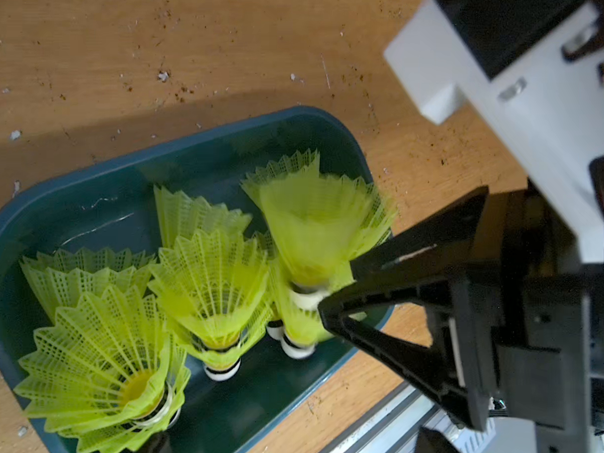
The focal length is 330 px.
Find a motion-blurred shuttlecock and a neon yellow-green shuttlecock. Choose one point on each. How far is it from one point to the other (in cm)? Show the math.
Motion-blurred shuttlecock: at (209, 283), depth ≈ 19.2 cm
Neon yellow-green shuttlecock: at (185, 213), depth ≈ 20.2 cm
Gap in the image plane ≈ 4.2 cm
Depth gap = 20.2 - 19.2 = 1.0 cm
Total distance = √(gap in the image plane² + depth gap²) = √(4.2² + 1.0²) = 4.3 cm
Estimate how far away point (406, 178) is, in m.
0.387
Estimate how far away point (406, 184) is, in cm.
38.6
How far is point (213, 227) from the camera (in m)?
0.205
